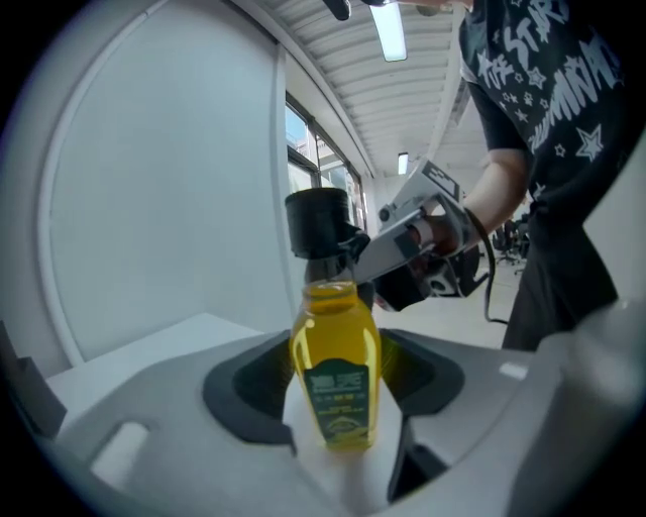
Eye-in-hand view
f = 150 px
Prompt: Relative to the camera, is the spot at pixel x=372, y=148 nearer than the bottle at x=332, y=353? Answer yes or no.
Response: No

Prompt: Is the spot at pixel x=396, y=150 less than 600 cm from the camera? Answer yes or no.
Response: Yes

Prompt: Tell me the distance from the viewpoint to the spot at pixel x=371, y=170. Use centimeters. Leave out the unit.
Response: 322.0

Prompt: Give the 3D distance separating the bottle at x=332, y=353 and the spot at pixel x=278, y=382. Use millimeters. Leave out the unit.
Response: 42

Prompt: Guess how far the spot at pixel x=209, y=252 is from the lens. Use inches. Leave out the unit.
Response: 17.7

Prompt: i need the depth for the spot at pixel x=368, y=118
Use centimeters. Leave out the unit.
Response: 182.9

